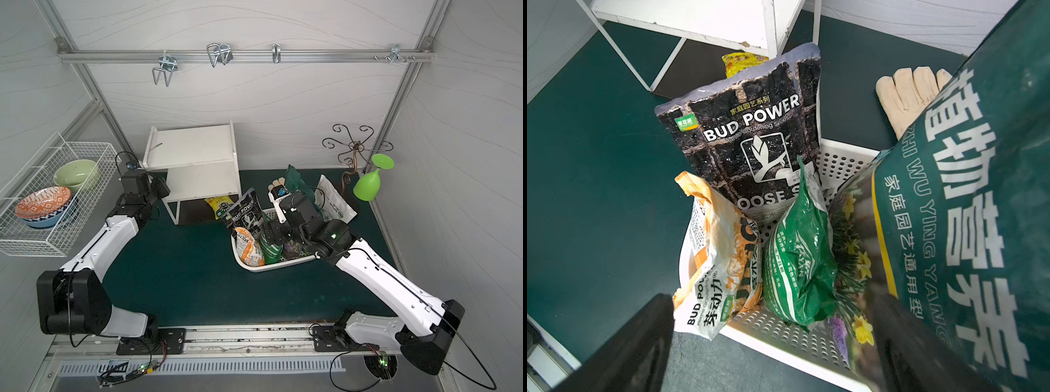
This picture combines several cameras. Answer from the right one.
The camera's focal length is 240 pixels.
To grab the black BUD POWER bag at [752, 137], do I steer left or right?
left
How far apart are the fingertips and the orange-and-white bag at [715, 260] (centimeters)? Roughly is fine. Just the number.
12
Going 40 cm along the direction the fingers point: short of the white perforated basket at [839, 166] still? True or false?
false
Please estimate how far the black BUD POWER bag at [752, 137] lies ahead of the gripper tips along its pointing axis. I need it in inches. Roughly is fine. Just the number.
8
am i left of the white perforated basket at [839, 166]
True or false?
true
